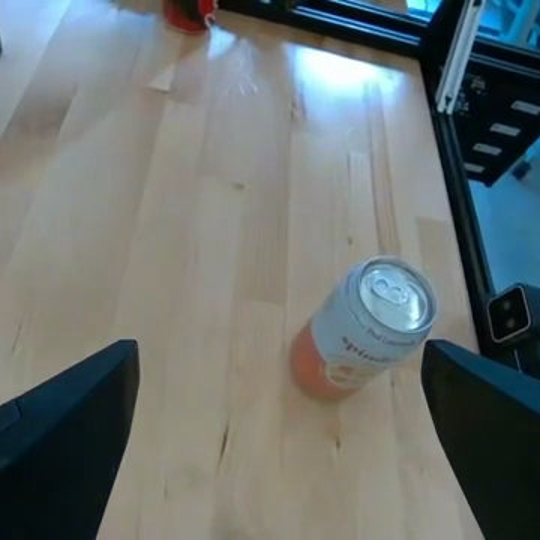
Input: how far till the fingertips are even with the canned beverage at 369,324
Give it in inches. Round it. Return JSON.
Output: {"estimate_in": 7}
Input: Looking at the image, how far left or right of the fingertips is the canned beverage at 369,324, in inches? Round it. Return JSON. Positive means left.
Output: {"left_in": -3}
